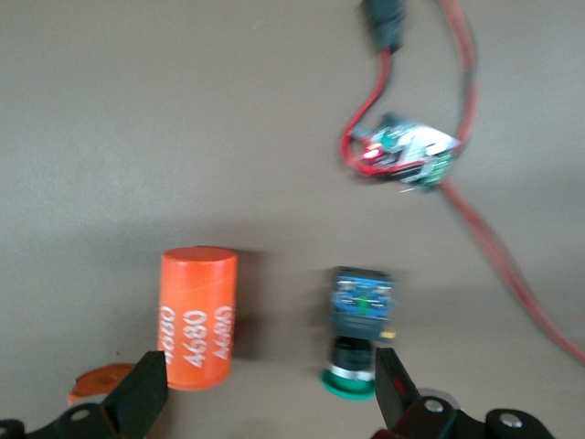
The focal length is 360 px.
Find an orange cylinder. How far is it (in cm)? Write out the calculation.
Location: (196, 315)
Endpoints: (159, 316), (234, 320)
Size in the image = sqrt((234 - 159)^2 + (320 - 316)^2) = 75 px
True size: about 4.4 cm
Distance from the camera = focal length * true size / size in the image = 360 * 4.4 / 75 = 21.1 cm
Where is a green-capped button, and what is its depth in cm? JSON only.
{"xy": [357, 334], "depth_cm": 22.1}
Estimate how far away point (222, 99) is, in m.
0.24
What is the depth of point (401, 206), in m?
0.23
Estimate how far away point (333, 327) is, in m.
0.25
